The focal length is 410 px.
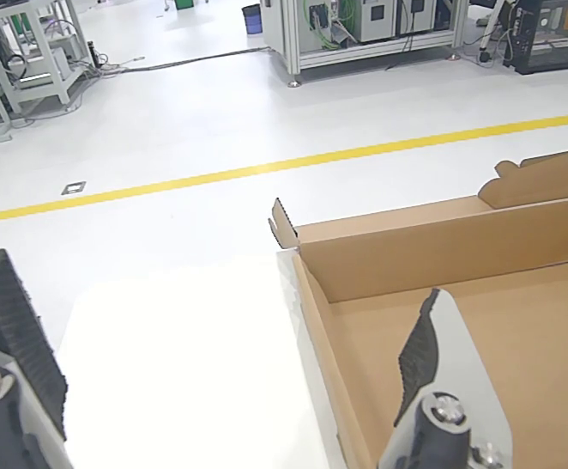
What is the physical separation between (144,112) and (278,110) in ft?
3.319

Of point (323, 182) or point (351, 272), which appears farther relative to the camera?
point (323, 182)

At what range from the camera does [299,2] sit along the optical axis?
2.796 meters

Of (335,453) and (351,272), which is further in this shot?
(351,272)

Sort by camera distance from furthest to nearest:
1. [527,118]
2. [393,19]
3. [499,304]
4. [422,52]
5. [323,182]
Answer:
[422,52] > [393,19] > [527,118] > [323,182] > [499,304]

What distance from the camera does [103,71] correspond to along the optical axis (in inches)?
151.63

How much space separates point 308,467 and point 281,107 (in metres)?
2.614

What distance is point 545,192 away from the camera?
531 mm

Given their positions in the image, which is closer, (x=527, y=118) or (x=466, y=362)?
(x=466, y=362)

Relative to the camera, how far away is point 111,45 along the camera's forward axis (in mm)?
4458

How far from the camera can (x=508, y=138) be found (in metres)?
2.152

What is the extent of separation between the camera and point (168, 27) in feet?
15.794

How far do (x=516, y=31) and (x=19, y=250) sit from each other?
313.3 centimetres

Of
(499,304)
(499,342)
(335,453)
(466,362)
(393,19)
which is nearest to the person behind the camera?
(466,362)

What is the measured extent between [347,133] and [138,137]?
130.2 centimetres

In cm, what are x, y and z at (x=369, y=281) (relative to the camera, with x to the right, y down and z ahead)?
(8.2, 4.6, 41.2)

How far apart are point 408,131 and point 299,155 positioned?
0.583 m

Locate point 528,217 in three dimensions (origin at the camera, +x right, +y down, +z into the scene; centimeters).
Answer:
(22.7, -1.5, 41.8)

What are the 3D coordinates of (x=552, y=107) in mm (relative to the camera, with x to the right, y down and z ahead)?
(1402, -659, 2385)

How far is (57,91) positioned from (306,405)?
3.678m

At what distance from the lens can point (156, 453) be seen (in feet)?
0.961

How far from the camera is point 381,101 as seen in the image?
262.3 cm

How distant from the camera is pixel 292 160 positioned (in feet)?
7.114
